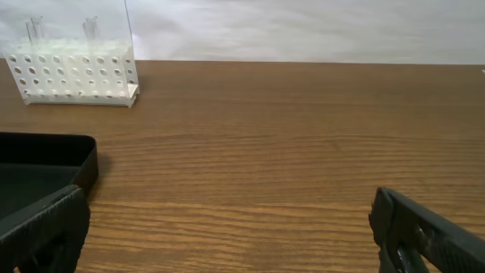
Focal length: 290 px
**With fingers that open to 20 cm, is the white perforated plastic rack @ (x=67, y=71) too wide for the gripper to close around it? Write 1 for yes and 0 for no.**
0

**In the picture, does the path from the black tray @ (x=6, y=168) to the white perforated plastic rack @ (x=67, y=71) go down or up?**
up

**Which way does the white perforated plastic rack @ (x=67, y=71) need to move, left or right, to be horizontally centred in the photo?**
right

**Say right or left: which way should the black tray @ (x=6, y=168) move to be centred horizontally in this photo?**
right

